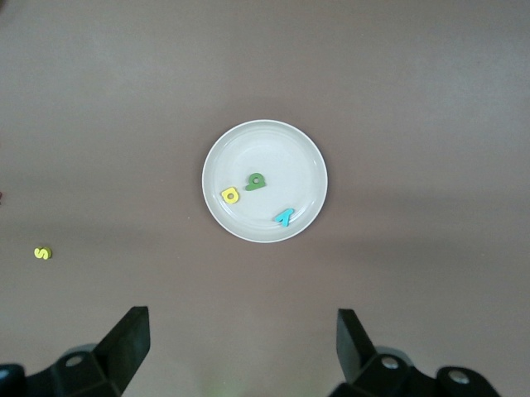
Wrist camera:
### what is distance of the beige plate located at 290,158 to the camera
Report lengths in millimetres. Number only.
514

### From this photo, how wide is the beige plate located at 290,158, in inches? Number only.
7.9

